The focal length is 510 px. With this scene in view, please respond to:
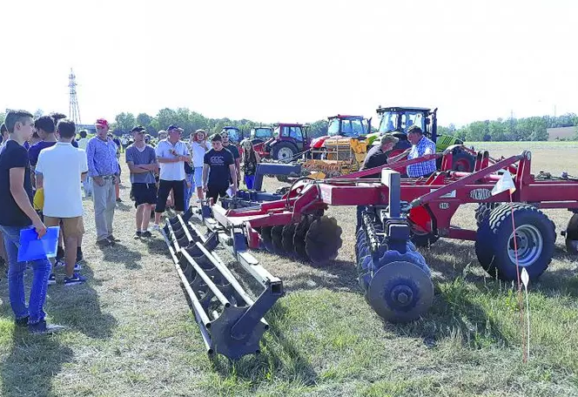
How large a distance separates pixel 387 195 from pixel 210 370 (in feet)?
8.24

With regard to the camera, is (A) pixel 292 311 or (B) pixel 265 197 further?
(B) pixel 265 197

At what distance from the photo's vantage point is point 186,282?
182 inches

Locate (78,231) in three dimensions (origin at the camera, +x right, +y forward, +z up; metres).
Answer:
(-2.08, 5.11, -0.32)

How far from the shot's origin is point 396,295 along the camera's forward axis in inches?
155

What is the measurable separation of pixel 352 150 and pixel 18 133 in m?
11.2

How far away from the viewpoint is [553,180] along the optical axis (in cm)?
596

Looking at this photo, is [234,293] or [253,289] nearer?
[234,293]

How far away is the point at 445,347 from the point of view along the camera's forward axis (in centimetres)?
359

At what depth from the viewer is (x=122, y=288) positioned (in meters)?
5.22

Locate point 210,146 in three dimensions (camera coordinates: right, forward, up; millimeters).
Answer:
(-1560, 10218, 1026)

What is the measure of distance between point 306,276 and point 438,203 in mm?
1613

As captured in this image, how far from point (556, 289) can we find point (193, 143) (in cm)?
717

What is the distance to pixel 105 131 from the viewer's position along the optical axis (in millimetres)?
6990

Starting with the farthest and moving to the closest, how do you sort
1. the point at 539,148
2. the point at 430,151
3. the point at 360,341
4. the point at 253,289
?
the point at 539,148
the point at 430,151
the point at 253,289
the point at 360,341

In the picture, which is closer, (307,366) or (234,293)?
(307,366)

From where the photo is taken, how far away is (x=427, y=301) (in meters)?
3.97

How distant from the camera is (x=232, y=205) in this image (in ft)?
22.8

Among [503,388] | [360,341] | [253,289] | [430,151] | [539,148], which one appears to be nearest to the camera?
[503,388]

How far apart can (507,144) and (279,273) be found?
202 ft

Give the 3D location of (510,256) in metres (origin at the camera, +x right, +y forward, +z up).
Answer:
(2.20, 5.07, -0.57)

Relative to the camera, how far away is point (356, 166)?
14.4 m

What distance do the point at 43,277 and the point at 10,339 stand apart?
51 centimetres
